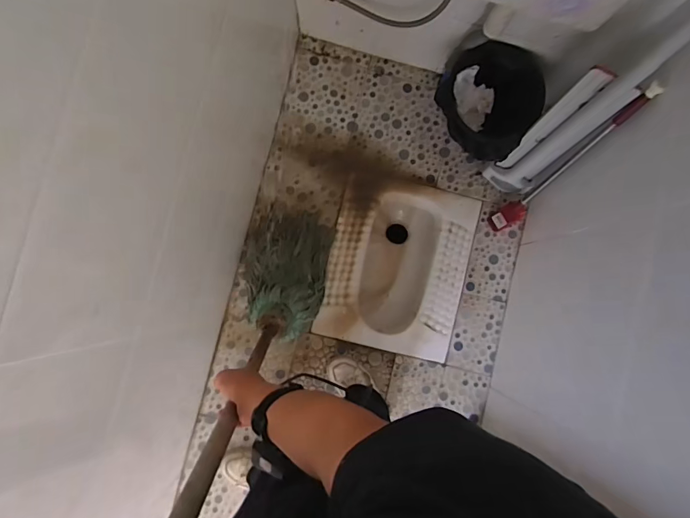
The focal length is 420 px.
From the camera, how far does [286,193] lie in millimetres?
1231

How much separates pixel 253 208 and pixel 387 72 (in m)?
0.566

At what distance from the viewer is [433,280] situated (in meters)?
1.262

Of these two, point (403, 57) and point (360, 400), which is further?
point (403, 57)

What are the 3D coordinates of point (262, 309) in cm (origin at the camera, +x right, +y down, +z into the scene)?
(-19.5, 12.4, 102.4)

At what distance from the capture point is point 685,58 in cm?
74.2

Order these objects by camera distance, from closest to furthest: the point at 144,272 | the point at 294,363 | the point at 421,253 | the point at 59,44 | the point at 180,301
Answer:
the point at 59,44, the point at 144,272, the point at 180,301, the point at 294,363, the point at 421,253

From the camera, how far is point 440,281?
49.32 inches

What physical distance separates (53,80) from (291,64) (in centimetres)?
94.8

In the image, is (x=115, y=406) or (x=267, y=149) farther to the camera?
(x=267, y=149)

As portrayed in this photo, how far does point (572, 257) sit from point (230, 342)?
92.5cm

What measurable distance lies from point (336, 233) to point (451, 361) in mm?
505

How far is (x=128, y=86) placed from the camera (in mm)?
526

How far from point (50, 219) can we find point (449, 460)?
0.438 meters

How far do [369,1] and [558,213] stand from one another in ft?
2.316

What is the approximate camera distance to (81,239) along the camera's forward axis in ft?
1.604

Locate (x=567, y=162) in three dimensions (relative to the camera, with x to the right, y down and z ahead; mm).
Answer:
(544, -235, 1023)

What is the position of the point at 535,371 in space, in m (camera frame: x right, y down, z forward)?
(0.508, 0.301, 1.096)

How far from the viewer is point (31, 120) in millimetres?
381

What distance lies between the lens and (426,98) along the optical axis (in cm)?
127.5

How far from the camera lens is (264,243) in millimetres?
1210

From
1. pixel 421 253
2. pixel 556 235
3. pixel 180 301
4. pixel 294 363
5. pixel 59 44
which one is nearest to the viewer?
pixel 59 44

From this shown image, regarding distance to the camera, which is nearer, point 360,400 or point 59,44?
point 59,44
